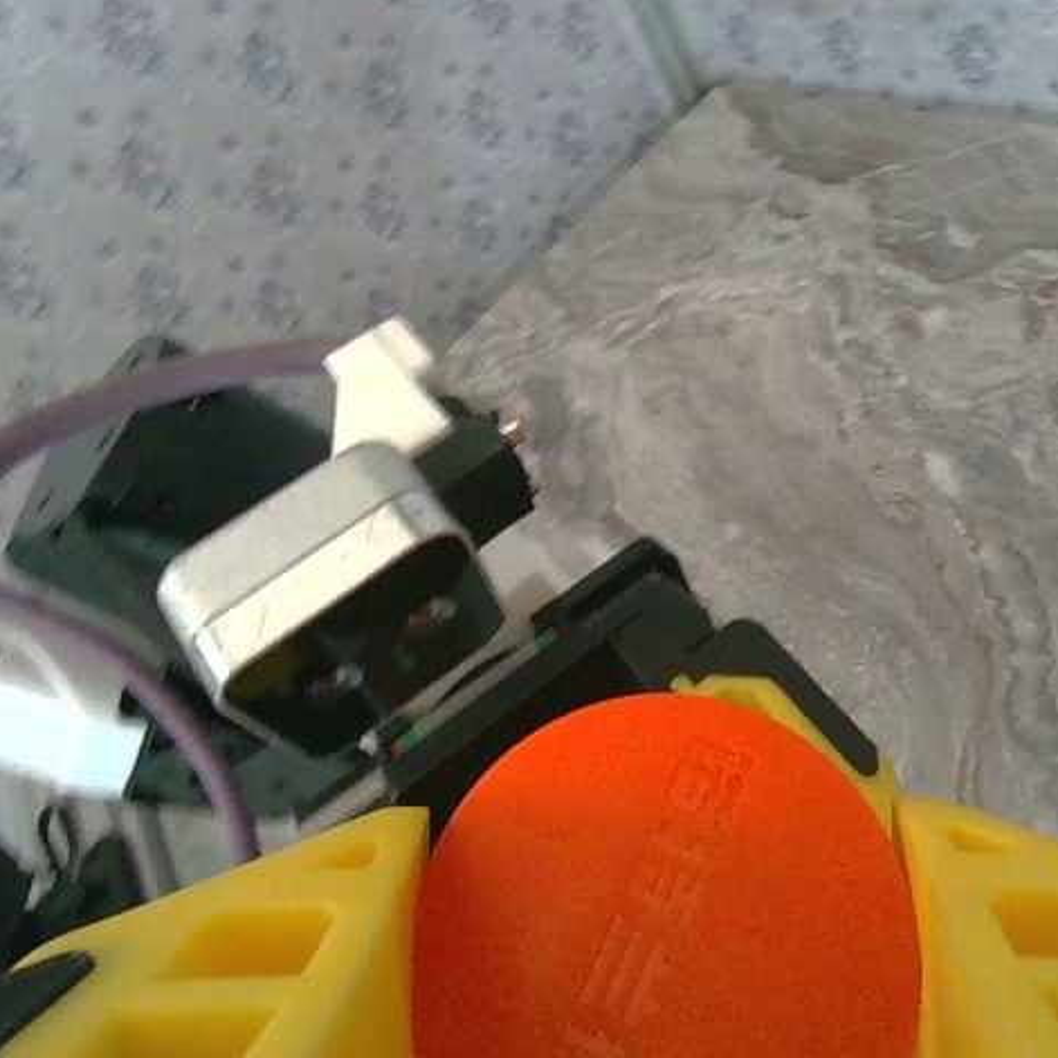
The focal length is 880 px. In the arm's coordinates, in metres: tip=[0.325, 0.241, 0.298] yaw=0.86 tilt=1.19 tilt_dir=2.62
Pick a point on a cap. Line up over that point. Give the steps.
Cap: at (666, 881)
Going straight down, the gripper lands at: (655, 852)
Gap right in the image ≈ 0.006 m
Gap up in the image ≈ -0.007 m
Image right, in the arm's axes = (cos(yaw), sin(yaw)) = (cos(0.86), sin(0.86)) = (0.652, 0.758)
Image up, in the arm's axes = (-sin(yaw), cos(yaw)) = (-0.758, 0.652)
Move = gap right × image right + gap up × image up = 0.006 × (0.652, 0.758) + (-0.007) × (-0.758, 0.652) = (0.009, 0.000) m
Target = tip + move = (0.325, 0.241) + (0.009, 0.000) = (0.334, 0.241) m
Distance to move = √(0.009² + 0.000²) = 0.009 m
Lined up before moving (within 0.02 m)? 0.009 < 0.02, so yes
